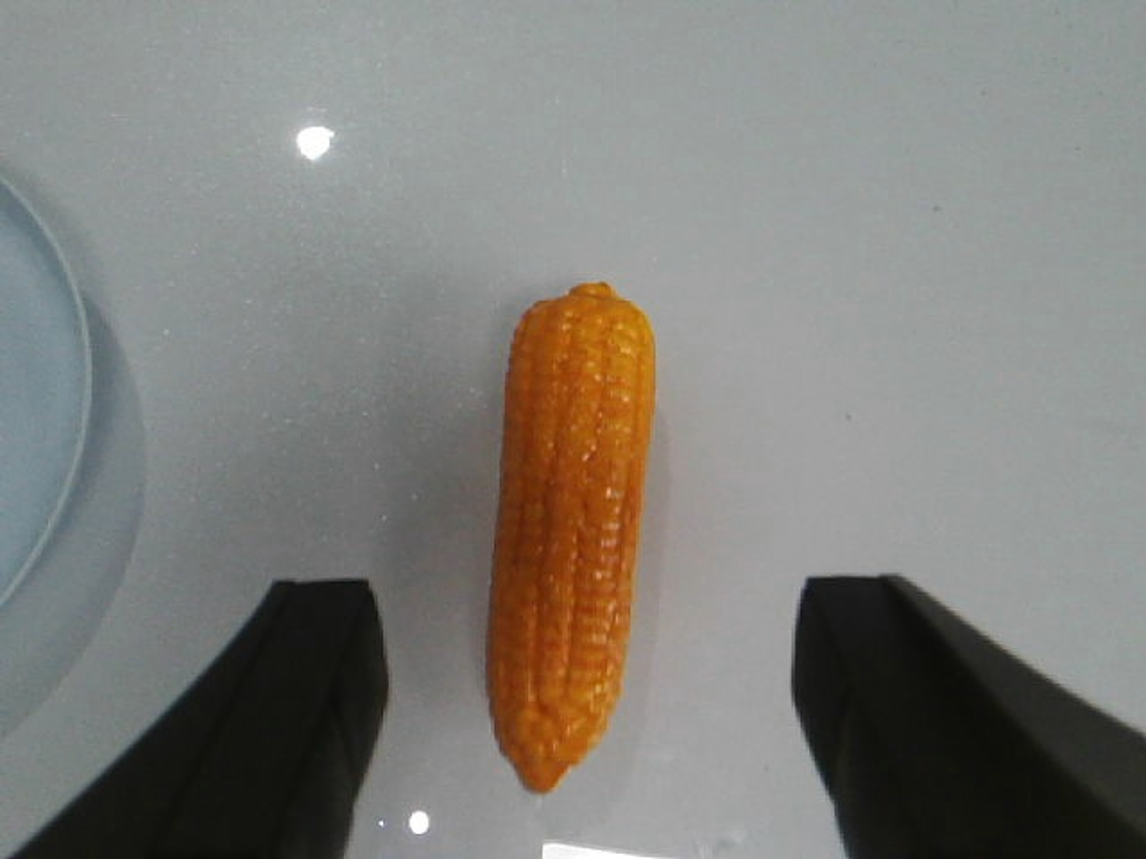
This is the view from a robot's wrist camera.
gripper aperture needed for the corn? ~3.8 centimeters.
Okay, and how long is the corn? ~14.1 centimeters.
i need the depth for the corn ~24.3 centimeters.
